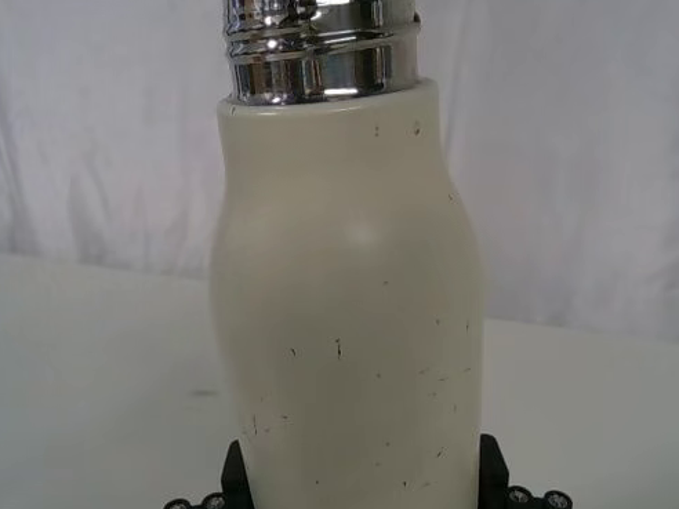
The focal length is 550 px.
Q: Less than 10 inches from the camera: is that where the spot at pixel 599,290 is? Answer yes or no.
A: no
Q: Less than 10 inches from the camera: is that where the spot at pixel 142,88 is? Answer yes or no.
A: no
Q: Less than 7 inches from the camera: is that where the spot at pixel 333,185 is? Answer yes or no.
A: yes
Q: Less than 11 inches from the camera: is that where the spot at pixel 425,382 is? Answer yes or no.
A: yes
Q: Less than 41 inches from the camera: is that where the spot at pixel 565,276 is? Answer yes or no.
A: yes
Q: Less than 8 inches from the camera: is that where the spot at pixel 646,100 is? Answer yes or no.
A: no
